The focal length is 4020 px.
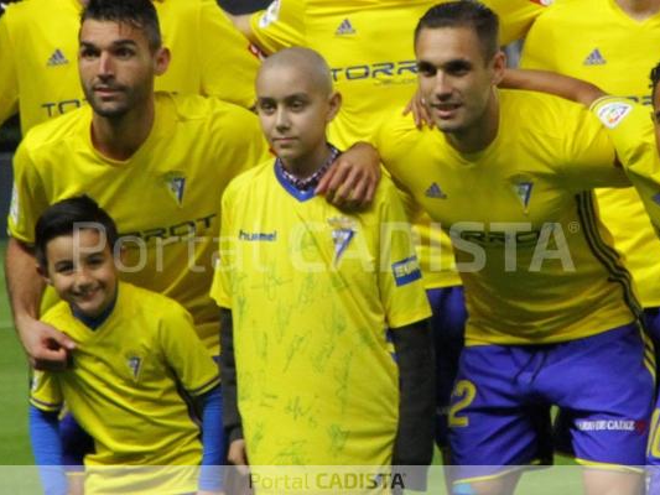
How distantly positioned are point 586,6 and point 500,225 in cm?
204

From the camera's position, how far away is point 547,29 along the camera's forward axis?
16.1 meters

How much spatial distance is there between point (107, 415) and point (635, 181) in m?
2.24

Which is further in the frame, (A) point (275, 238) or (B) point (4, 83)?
(B) point (4, 83)

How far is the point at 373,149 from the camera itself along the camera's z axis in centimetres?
1375

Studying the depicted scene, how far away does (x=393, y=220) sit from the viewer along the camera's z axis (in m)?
13.2

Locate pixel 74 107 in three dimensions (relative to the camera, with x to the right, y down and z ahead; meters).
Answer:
(-1.02, -0.56, 16.01)

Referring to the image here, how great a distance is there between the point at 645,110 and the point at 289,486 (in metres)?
1.96

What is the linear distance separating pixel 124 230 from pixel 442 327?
5.00ft

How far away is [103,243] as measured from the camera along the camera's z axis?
14492 millimetres

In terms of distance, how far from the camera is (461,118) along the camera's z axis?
13.8 meters

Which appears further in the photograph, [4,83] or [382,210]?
[4,83]

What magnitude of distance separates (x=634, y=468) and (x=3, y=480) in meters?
6.11

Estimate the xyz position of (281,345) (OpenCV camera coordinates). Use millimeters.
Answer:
(-158, 322, 13164)

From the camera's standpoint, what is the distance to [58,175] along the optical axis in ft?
48.9

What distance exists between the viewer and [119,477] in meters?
14.7

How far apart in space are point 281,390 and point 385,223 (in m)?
0.65

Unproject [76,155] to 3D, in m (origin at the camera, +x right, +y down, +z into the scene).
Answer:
(-0.93, -0.34, 14.77)

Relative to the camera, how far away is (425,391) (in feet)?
42.6

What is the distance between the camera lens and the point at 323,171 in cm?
1330

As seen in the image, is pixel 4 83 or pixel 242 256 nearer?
pixel 242 256
